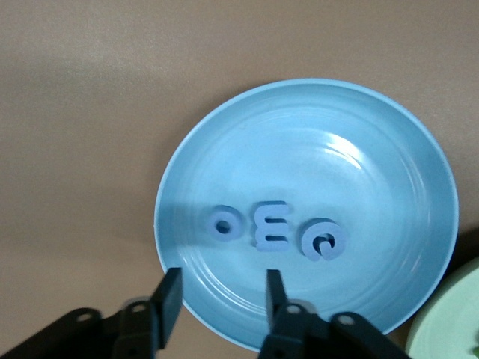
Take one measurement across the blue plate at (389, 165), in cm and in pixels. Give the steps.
True size ≈ 19.2 cm
Edge pixels: (154, 231), (456, 191)
Size in pixels = sqrt((456 - 154)^2 + (231 - 191)^2) = 305 px
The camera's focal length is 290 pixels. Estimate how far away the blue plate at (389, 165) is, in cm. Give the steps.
Distance = focal length * true size / size in pixels = 290 * 19.2 / 305 = 18.3 cm
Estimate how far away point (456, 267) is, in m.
0.218
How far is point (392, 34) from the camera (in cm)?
18.2
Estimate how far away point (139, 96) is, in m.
0.199
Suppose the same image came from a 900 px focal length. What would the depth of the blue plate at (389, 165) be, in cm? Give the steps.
Distance = focal length * true size / size in pixels = 900 * 19.2 / 305 = 56.7 cm
